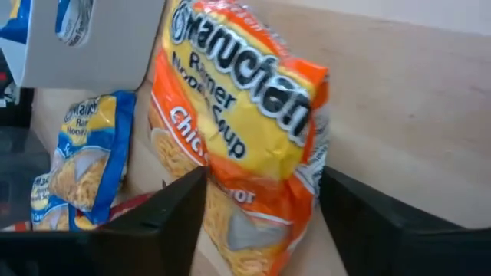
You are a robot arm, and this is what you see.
Question: Which way and how far, on each of its three axes, should the hand travel to reach the blue packet at (14, 31)?
Answer: 0.170 m left, then 0.063 m up, then 0.090 m forward

Question: How long is a straight line from the fingertips to the blue-and-yellow Maruchan packet at (90, 152)?
Answer: approximately 0.194 m

